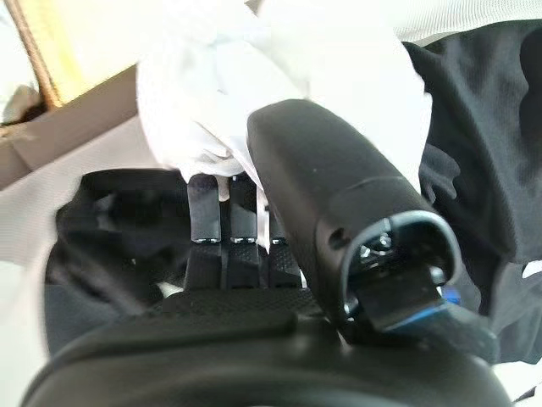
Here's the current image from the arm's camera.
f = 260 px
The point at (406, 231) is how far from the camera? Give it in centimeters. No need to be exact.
It's roughly 5 cm from the lens.
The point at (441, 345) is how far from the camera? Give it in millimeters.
Somewhere near 47 mm.
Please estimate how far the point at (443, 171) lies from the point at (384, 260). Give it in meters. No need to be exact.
Estimated: 0.23 m.
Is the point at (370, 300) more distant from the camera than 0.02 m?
Yes.
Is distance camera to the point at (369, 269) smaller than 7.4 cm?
Yes.
